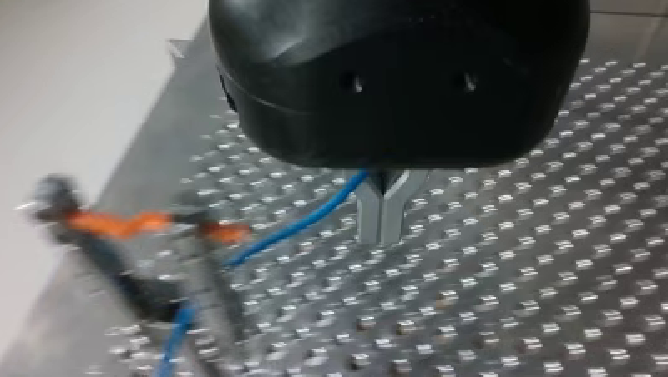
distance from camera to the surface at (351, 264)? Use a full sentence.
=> The distance between the lens and the surface at (351, 264) is 0.274 m.
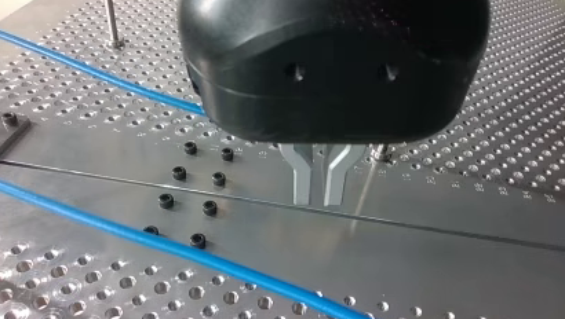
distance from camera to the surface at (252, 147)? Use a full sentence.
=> The distance between the lens and the surface at (252, 147) is 0.350 m.
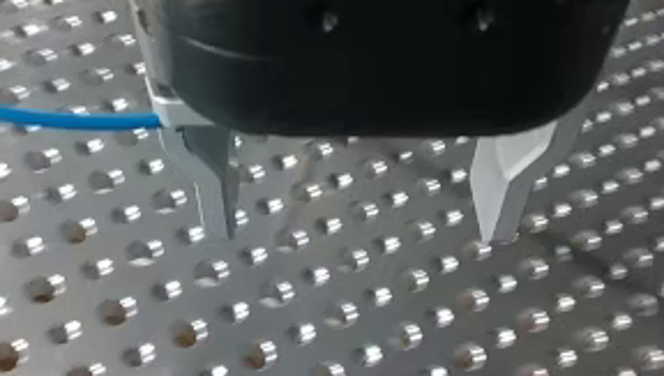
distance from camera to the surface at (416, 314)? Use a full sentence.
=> The distance between the lens and the surface at (416, 314) is 0.217 m.
